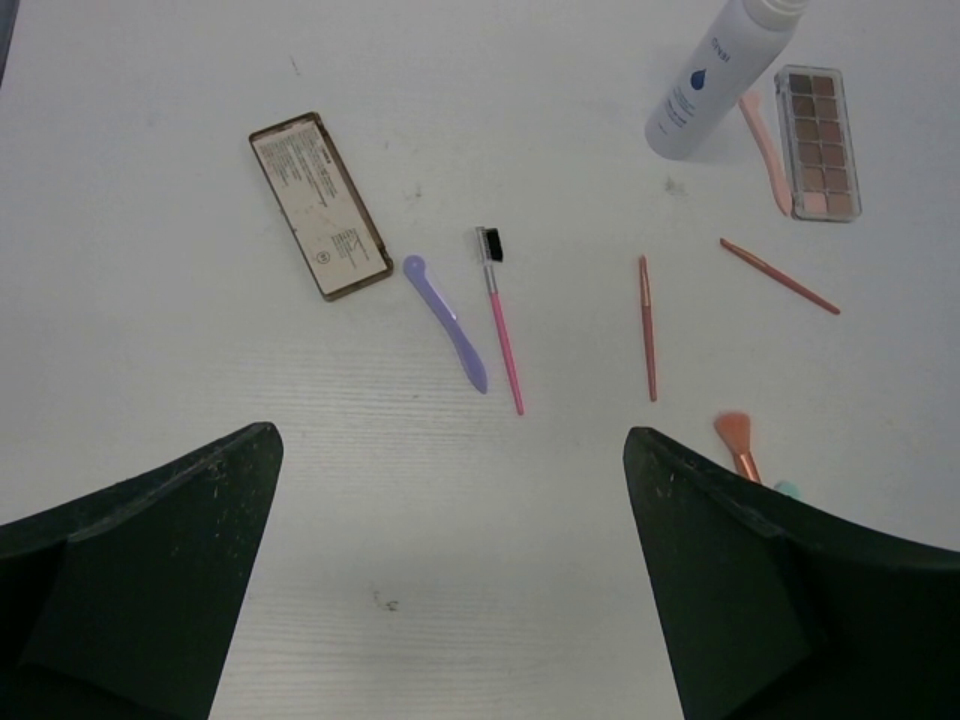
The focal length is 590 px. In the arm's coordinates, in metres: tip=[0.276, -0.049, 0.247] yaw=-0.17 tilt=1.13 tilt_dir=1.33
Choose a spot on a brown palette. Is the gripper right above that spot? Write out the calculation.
Brown palette: at (821, 171)
Where the gripper would land: (415, 482)
Offset right in the picture ~ 0.308 m
Offset up in the picture ~ 0.240 m
Picture right, in the arm's axes = (cos(yaw), sin(yaw)) = (cos(-0.17), sin(-0.17)) = (0.986, -0.169)
Picture up, in the arm's axes = (-sin(yaw), cos(yaw)) = (0.169, 0.986)
Move = offset right * picture right + offset up * picture up = 0.308 * (0.986, -0.169) + 0.240 * (0.169, 0.986) = (0.344, 0.185) m
Goal = tip + move = (0.276, -0.049) + (0.344, 0.185) = (0.620, 0.136) m
Length of the move = sqrt(0.344**2 + 0.185**2) = 0.391 m
Lined up (within 0.02 m)? 0.391 >= 0.02, so no
